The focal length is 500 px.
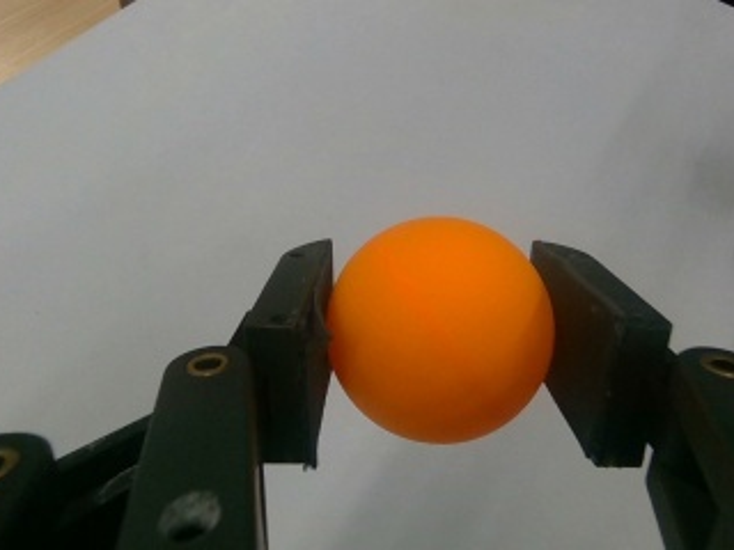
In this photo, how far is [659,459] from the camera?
74mm

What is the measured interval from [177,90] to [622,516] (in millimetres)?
298

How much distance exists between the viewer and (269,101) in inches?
10.99

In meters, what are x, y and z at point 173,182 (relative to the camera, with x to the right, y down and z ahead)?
(-0.096, -0.046, 0.249)

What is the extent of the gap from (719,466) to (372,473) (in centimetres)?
15.2

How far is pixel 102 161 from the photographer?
251 mm

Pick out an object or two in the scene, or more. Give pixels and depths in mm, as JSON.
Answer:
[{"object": "orange ball", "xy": [441, 328], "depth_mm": 82}]

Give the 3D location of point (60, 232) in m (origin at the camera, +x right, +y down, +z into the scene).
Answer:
(-0.140, -0.019, 0.231)

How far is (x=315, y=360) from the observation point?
3.32 inches

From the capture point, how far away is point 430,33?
0.318 meters

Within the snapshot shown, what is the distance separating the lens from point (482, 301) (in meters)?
0.084

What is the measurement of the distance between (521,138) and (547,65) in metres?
0.069

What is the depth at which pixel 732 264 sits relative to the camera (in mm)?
257

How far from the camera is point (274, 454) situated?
0.082m

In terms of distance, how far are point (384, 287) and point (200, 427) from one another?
0.039 meters

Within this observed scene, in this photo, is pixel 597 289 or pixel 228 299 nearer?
pixel 597 289

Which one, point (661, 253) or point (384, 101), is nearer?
point (661, 253)
